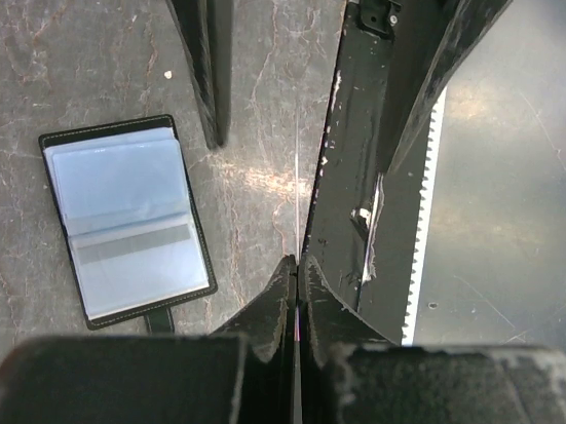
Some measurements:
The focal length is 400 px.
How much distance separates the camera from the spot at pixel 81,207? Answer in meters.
approximately 0.319 meters
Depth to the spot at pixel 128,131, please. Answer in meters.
approximately 0.335 meters
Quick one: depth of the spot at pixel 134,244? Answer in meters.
approximately 0.329 meters
